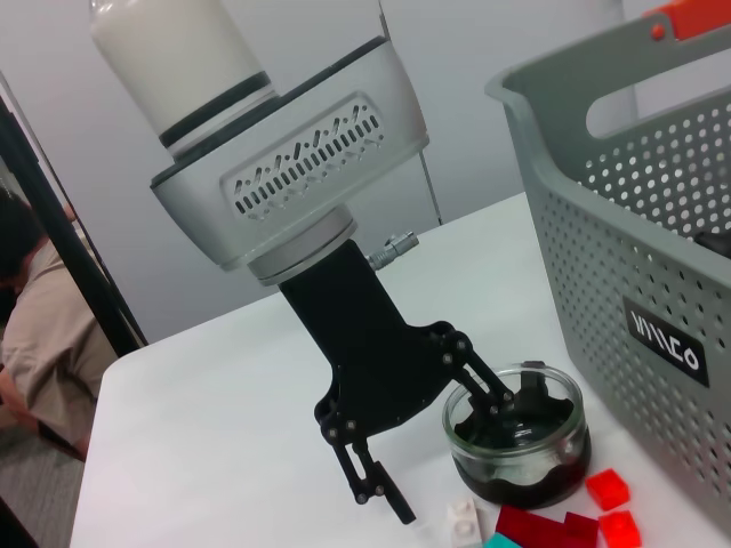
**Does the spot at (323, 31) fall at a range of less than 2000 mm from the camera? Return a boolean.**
True

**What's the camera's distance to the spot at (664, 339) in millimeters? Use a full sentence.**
The camera sees the spot at (664, 339) at a depth of 290 mm.

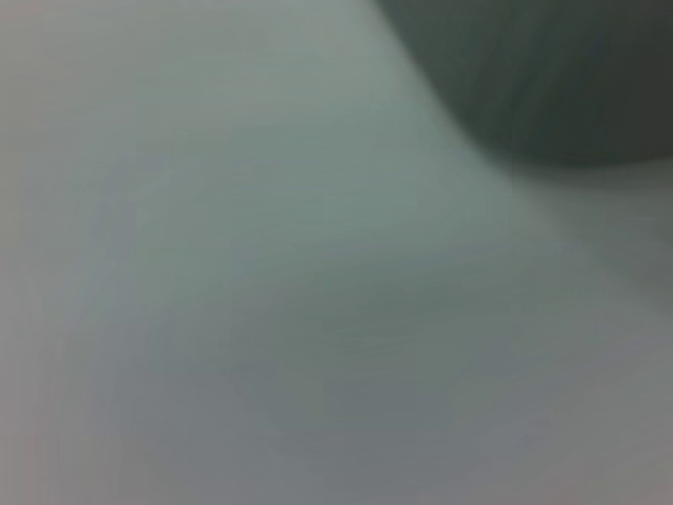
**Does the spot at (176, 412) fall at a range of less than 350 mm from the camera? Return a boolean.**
True

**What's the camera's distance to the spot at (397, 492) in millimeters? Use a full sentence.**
The camera sees the spot at (397, 492) at a depth of 211 mm.

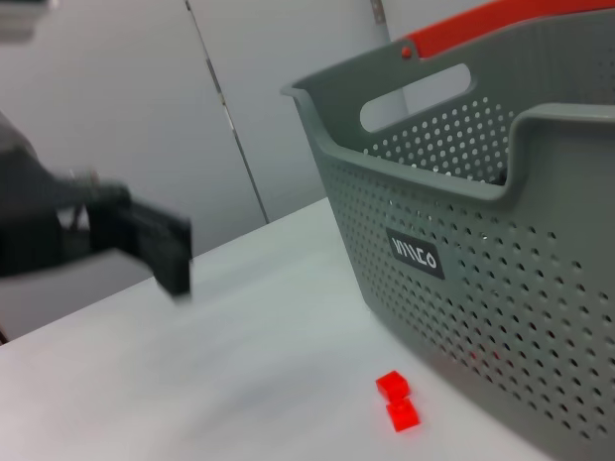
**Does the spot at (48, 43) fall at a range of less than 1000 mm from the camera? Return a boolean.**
True

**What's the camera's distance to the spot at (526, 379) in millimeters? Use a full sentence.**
The camera sees the spot at (526, 379) at a depth of 292 mm.

